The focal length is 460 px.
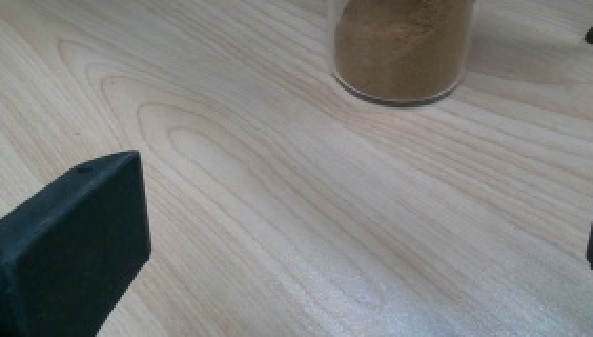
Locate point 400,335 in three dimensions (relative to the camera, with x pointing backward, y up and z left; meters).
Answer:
(-0.101, -0.036, -0.023)

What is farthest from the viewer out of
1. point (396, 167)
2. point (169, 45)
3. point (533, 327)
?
point (169, 45)

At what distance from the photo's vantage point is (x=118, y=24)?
198mm

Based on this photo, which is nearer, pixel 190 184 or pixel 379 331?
pixel 379 331

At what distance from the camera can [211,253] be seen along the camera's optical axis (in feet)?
0.392

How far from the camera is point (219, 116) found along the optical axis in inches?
6.05

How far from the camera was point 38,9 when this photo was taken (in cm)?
21.2

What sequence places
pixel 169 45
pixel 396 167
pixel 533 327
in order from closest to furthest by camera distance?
pixel 533 327 → pixel 396 167 → pixel 169 45

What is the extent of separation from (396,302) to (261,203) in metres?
0.045

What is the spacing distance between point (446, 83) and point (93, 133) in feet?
0.383

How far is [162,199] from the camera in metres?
0.132

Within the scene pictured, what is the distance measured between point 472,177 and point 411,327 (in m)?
0.047

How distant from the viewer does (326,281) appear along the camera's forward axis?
111 millimetres

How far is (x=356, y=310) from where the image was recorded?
0.106 meters

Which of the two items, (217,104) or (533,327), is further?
(217,104)

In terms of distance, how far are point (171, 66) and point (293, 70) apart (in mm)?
47

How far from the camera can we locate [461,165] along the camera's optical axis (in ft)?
0.427

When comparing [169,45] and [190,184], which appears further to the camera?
[169,45]

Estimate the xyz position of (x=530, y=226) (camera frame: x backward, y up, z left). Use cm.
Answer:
(-11.5, -1.5, -6.0)

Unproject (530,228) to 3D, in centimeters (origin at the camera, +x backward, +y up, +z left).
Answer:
(-11.5, -1.5, -6.0)

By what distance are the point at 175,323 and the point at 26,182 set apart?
0.070m

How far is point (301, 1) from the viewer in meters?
0.198
